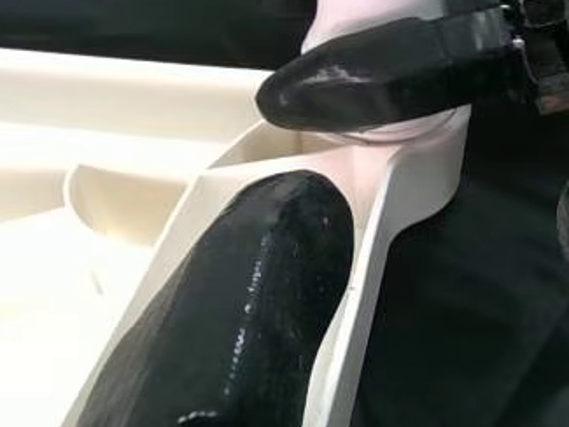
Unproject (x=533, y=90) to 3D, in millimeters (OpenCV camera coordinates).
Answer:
(66, -33, 180)

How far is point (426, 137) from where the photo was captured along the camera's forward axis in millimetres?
201

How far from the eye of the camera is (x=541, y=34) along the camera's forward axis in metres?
0.173

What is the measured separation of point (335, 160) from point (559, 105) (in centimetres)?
6.5

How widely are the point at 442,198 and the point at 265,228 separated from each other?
0.154m

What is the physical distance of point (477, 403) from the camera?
0.669 ft

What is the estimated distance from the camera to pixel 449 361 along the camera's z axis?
0.702 ft

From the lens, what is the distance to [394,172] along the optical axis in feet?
0.663

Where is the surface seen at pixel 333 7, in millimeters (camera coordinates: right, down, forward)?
(14, -57, 194)

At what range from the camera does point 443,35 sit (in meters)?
0.173

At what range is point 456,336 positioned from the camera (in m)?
0.219

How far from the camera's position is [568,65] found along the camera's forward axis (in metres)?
0.187

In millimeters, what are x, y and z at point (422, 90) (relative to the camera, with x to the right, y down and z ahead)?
(35, -31, 174)

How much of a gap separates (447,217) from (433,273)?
2.4cm

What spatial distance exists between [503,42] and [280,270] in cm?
12.1

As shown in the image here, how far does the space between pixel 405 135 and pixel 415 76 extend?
0.028m

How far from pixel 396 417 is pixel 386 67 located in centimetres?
9.9

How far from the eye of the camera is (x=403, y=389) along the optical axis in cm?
21.0
